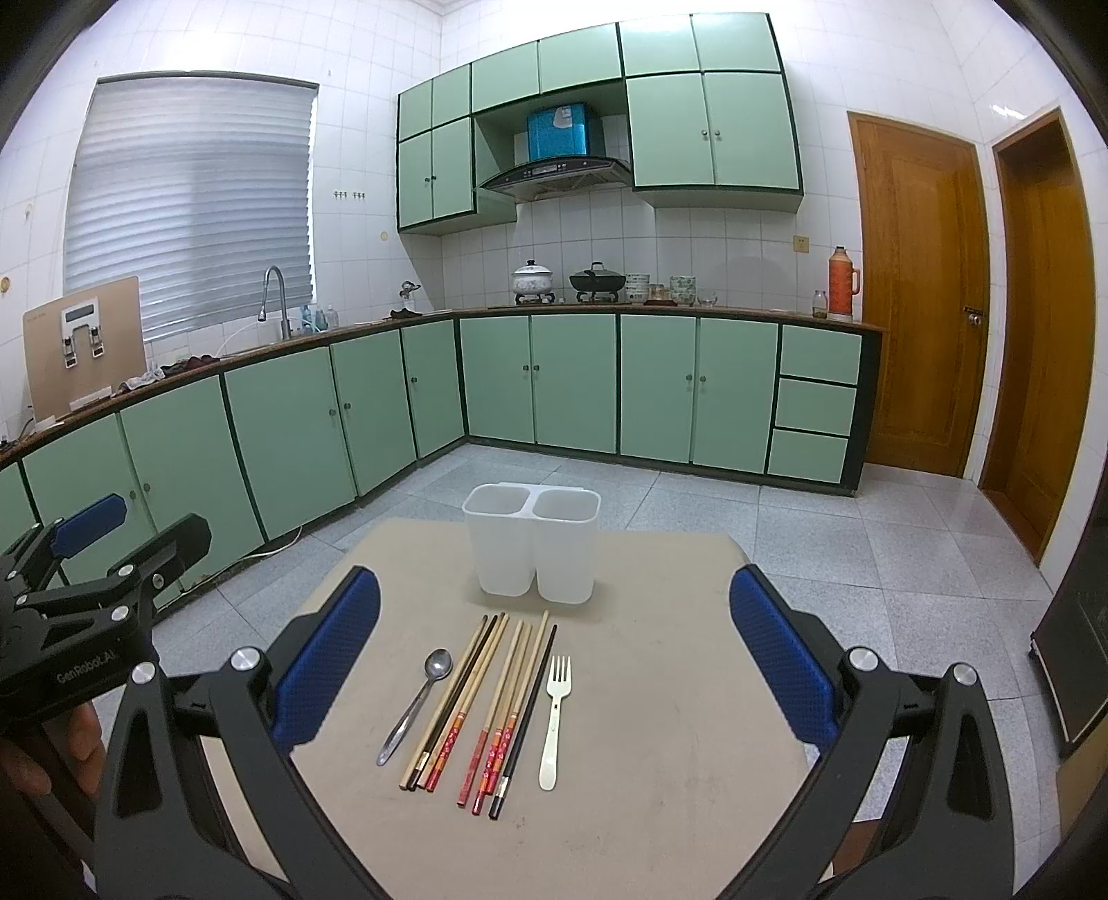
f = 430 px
Given the location of the white two-part utensil holder at (525, 529), the move that brings the dark stick at (459, 685) there in camera terms is 0.062 metres right, 0.147 metres up and 0.088 metres forward.
Relative to the dark stick at (459, 685), the black chopstick at (521, 732) is, in the camera's directions, 0.065 metres right, 0.018 metres down and 0.051 metres back.
